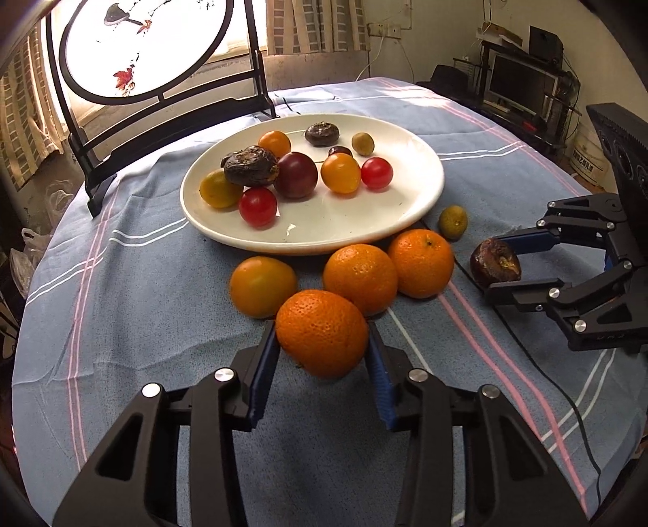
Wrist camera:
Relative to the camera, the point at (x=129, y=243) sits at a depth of 20.3 cm.
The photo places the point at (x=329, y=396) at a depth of 11.9 cm.
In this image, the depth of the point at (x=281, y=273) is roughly 14.4 cm.
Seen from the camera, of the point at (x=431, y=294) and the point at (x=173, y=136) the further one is the point at (x=173, y=136).
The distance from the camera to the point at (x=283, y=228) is 19.4 cm.
